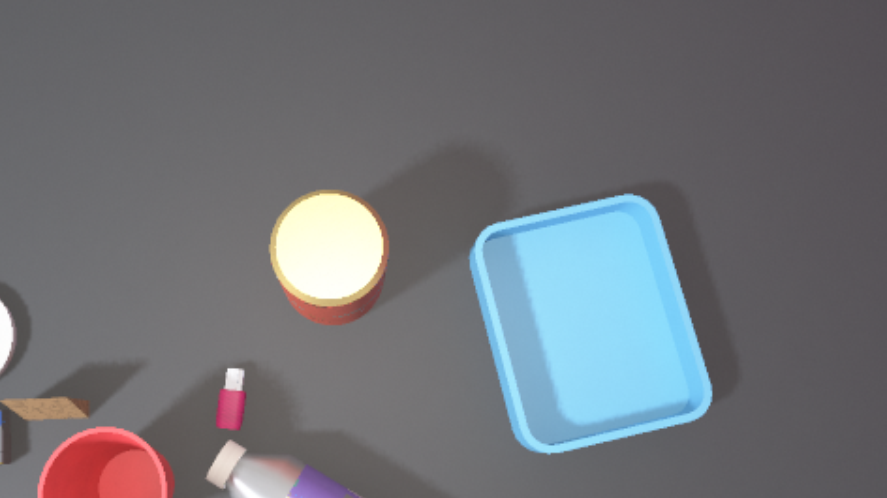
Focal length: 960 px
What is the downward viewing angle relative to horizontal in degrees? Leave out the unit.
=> 78
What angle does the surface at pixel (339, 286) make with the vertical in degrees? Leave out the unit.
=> 89
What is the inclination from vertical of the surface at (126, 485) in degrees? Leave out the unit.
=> 90
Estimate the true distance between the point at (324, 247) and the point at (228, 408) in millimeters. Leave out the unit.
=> 151
